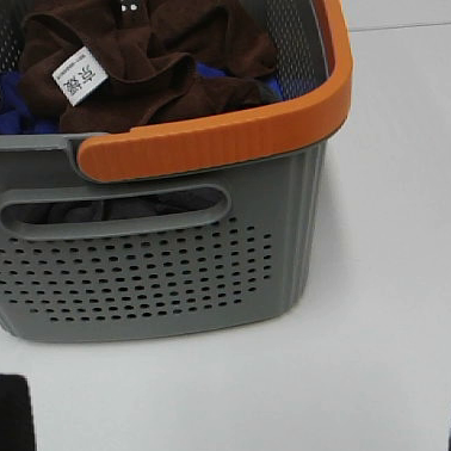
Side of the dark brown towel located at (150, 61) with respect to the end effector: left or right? left
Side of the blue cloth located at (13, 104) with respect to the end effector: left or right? left
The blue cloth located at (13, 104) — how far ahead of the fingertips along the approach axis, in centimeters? about 39.7 centimeters
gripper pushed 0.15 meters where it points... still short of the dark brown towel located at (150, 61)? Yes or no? yes
